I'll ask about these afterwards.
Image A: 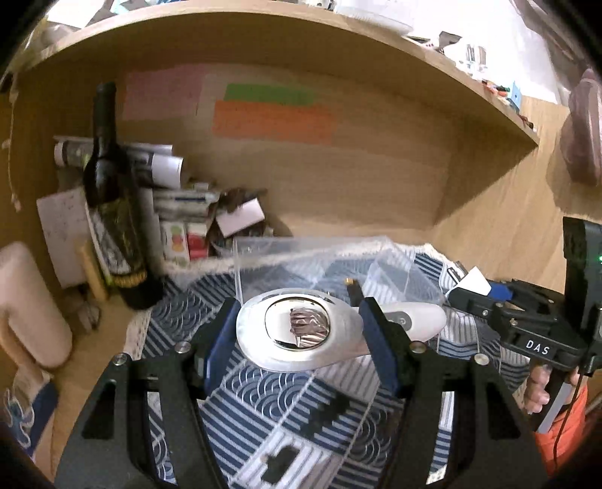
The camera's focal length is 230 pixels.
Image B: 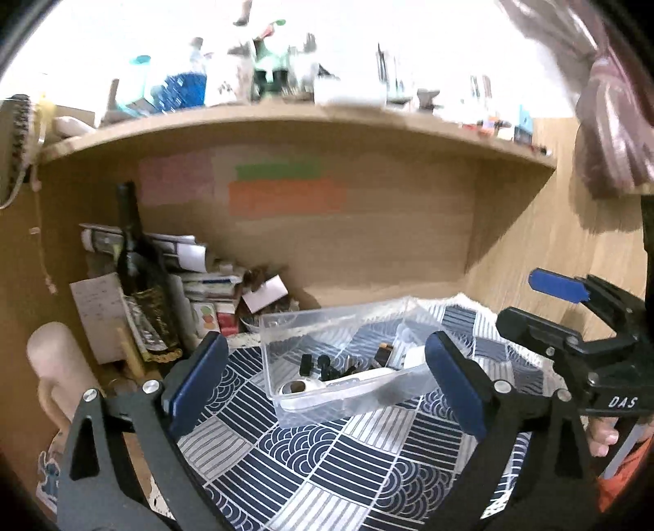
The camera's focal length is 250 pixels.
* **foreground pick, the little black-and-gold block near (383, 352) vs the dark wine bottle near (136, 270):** dark wine bottle
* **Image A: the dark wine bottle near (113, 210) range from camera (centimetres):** 18
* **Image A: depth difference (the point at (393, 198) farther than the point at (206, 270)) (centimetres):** 14
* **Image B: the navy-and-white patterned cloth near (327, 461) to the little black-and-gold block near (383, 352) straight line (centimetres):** 20
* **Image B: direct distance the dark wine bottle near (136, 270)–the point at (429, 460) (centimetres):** 41
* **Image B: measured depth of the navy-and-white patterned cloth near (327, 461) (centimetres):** 21
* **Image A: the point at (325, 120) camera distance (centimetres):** 36
